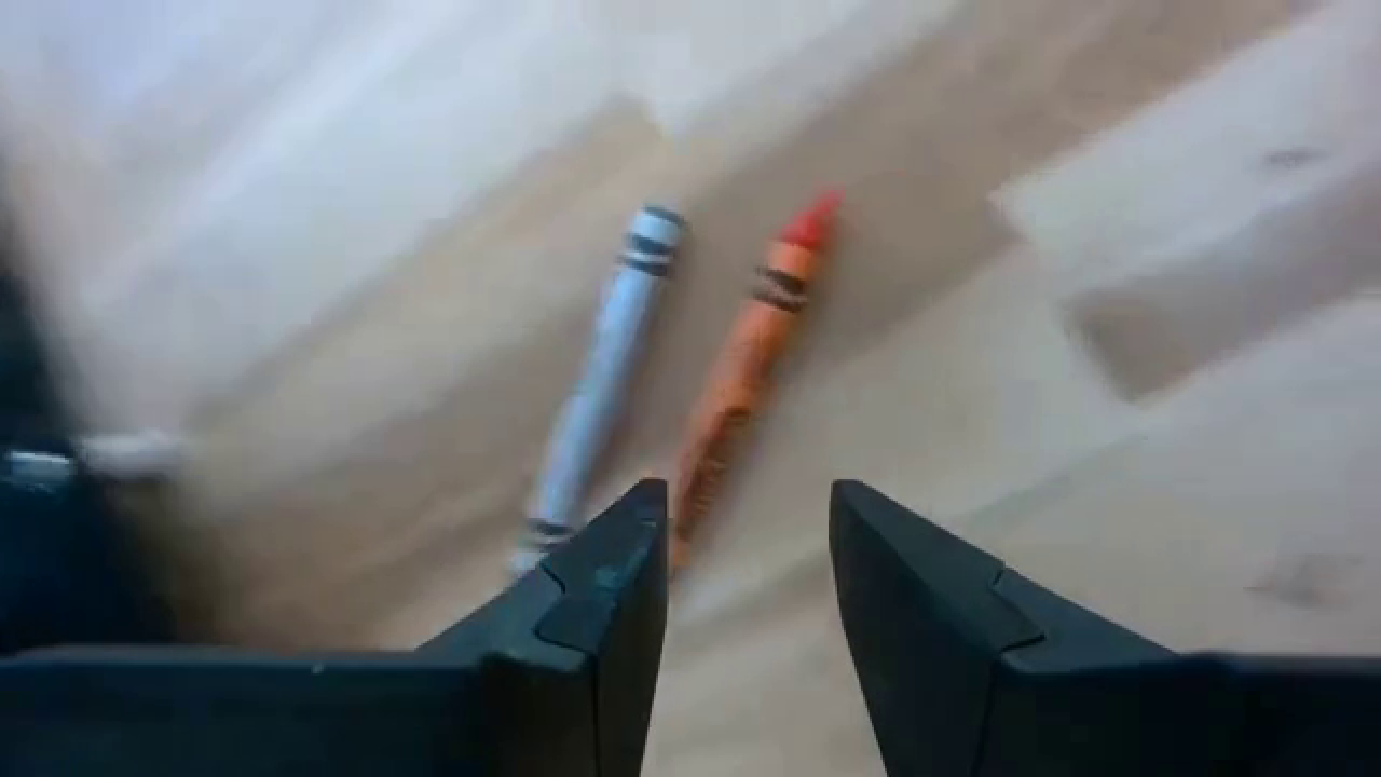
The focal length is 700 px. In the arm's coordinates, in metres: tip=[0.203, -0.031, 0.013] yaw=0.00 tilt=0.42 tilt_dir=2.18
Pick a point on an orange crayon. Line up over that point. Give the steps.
Orange crayon: pixel (743, 370)
Spot straight below the gripper: (782, 491)
Error right in the image ≈ -0.007 m
Error up in the image ≈ 0.024 m
Image right, in the arm's axes = (cos(yaw), sin(yaw)) = (cos(0.00), sin(0.00)) = (1.000, 0.000)
Image up, in the arm's axes = (-sin(yaw), cos(yaw)) = (0.000, 1.000)
Move = error right × image right + error up × image up = -0.007 × (1.000, 0.000) + 0.024 × (0.000, 1.000) = (-0.007, 0.024) m
New position = tip + move = (0.203, -0.031) + (-0.007, 0.024) = (0.196, -0.007) m
Length of the move = √((-0.007)² + 0.024²) = 0.025 m
Lined up to begin with (within 0.02 m)? 0.025 ≥ 0.02, so no
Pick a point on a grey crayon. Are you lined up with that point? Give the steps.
Grey crayon: pixel (600, 370)
Spot straight below the gripper: (782, 491)
Error right in the image ≈ -0.037 m
Error up in the image ≈ 0.024 m
Image right, in the arm's axes = (cos(yaw), sin(yaw)) = (cos(0.00), sin(0.00)) = (1.000, 0.000)
Image up, in the arm's axes = (-sin(yaw), cos(yaw)) = (0.000, 1.000)
Move = error right × image right + error up × image up = -0.037 × (1.000, 0.000) + 0.024 × (0.000, 1.000) = (-0.037, 0.024) m
New position = tip + move = (0.203, -0.031) + (-0.037, 0.024) = (0.166, -0.007) m
Length of the move = √((-0.037)² + 0.024²) = 0.044 m
Lined up (within 0.02 m)? 0.044 ≥ 0.02, so no
